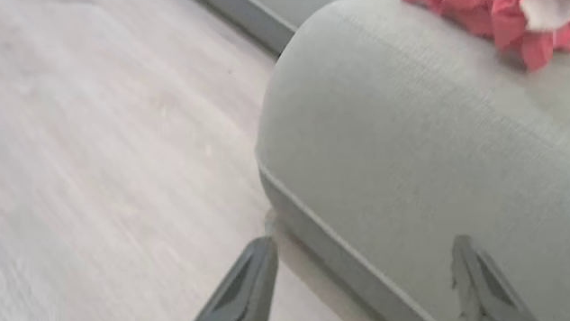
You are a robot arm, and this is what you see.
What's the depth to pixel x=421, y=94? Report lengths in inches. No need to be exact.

17 inches

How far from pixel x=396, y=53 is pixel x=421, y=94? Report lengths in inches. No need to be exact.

2 inches

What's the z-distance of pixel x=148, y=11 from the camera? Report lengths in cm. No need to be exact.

126 centimeters

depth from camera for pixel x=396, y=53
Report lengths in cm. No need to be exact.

46 centimeters

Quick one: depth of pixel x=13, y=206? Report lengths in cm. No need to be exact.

62 centimeters

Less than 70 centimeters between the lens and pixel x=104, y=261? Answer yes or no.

Yes

